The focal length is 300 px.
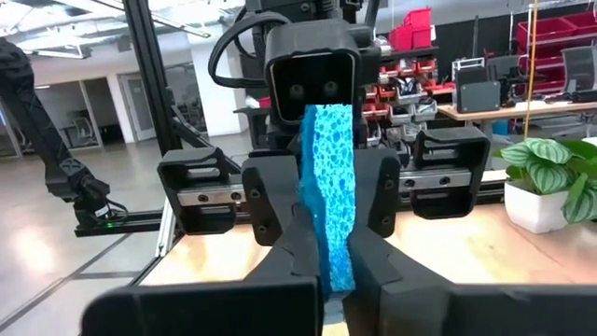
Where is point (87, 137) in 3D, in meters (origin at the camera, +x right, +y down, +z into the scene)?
(-3.393, -0.519, 4.783)

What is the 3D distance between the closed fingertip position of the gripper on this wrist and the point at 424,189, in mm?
98

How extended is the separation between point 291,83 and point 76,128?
575.9cm

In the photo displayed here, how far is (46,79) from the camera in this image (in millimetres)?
4458

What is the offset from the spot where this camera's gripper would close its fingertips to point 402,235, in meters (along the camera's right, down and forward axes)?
(0.165, 0.094, 0.408)

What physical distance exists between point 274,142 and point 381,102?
209.7cm

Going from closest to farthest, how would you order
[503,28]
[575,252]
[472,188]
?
[472,188] → [575,252] → [503,28]

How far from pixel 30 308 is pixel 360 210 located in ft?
8.644

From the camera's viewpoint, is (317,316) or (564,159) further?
(564,159)

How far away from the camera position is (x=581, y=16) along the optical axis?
3757mm

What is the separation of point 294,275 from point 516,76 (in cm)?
268.2

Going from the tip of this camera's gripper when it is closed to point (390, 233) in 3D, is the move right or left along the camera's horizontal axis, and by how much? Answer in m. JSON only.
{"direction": "right", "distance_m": 0.041}

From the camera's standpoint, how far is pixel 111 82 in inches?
185.49

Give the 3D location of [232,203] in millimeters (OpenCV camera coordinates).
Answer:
(-41, 20, 184)

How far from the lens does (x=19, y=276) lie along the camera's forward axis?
2.305m

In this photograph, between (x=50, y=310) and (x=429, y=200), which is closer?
(x=429, y=200)

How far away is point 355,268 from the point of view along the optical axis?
0.073m

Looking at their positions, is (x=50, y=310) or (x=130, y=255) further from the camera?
(x=130, y=255)

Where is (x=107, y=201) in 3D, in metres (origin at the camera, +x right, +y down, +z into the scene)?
(-0.457, 0.074, 0.714)

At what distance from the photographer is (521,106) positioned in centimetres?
191.4

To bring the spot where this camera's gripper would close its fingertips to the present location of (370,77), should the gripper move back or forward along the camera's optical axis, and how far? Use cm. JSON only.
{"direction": "forward", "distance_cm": 6.0}

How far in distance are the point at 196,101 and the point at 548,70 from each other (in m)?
4.825

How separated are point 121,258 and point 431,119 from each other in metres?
2.604

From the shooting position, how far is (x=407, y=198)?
7.71 inches

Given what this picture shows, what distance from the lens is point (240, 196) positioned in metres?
0.177

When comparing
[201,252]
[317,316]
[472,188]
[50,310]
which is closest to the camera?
[317,316]

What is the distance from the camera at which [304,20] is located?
20.1 cm
